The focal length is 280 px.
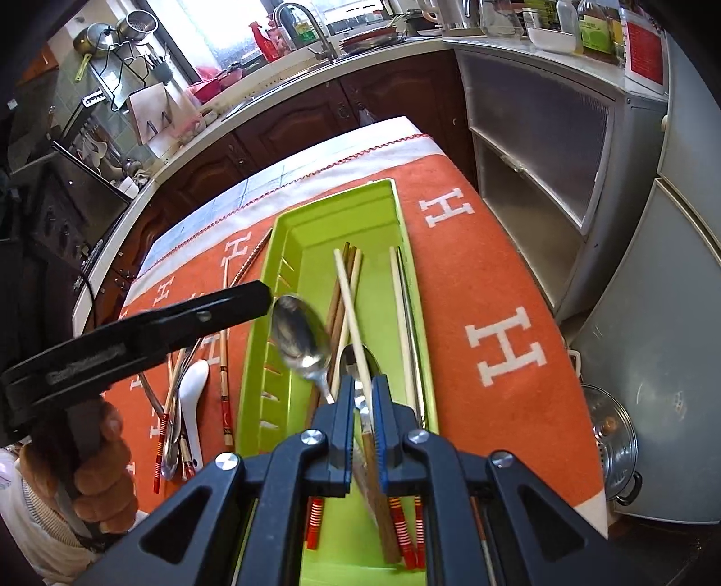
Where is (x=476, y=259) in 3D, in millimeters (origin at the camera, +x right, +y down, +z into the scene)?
(92, -41, 205)

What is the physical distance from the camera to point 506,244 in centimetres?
20.2

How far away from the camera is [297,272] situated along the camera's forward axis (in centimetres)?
25.8

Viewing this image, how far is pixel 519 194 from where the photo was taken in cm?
64.5

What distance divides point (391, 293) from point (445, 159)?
0.204 m

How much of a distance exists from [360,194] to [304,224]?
0.062 m

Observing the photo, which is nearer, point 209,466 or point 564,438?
point 209,466

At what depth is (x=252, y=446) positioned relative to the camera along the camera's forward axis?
14.9cm

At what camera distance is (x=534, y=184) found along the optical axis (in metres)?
0.505

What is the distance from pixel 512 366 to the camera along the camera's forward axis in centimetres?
15.5

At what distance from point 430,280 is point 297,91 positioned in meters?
0.773

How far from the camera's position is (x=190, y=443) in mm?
198

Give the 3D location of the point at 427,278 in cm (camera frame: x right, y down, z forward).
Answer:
(5.2, -2.5, 21.2)

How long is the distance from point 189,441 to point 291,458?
20.8 cm

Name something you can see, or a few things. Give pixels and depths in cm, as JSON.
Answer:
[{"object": "wooden-handled spoon", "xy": [348, 363], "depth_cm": 18.4}, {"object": "orange cloth", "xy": [505, 289], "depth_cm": 18.3}]

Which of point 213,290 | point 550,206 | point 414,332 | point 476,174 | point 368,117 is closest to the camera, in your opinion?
point 414,332

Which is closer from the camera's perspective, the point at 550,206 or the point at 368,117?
the point at 550,206

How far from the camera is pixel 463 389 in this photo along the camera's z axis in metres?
0.160
